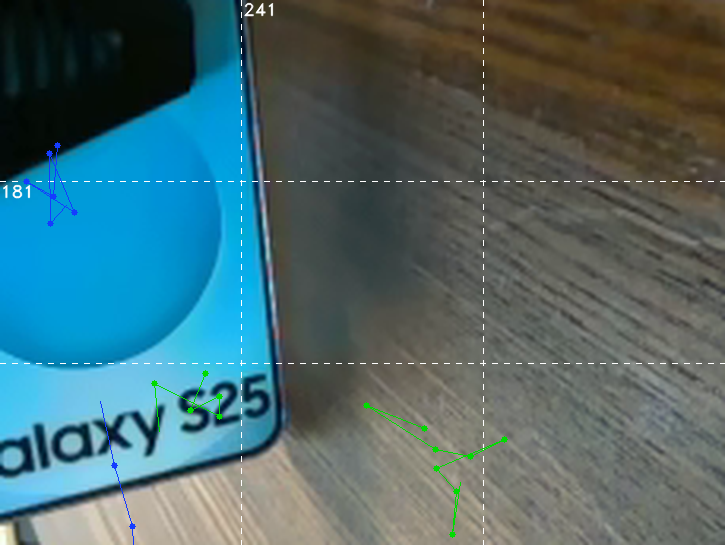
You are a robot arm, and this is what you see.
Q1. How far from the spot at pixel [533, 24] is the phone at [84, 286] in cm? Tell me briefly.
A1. I get 9.8 centimetres.

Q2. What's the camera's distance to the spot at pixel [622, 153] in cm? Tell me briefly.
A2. Estimated at 10.5 centimetres.

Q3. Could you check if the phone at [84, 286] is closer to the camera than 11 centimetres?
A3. No

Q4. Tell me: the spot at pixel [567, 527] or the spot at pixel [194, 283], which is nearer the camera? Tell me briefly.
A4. The spot at pixel [567, 527] is closest.

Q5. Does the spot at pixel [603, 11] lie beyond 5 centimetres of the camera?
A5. Yes

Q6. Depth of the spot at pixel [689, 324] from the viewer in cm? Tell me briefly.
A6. It's 10.0 centimetres away.

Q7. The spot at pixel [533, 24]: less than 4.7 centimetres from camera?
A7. No

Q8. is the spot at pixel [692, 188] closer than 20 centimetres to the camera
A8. Yes

